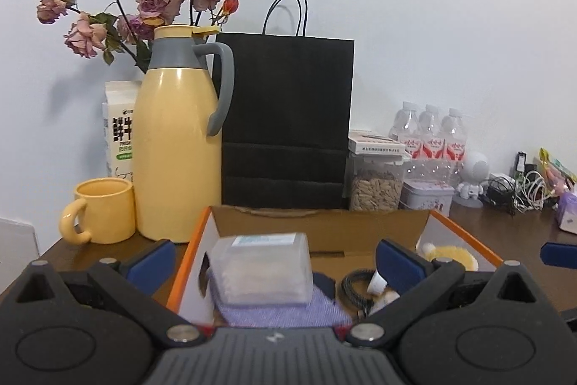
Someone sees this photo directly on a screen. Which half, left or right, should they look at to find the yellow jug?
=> Left
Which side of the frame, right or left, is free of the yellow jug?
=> Right
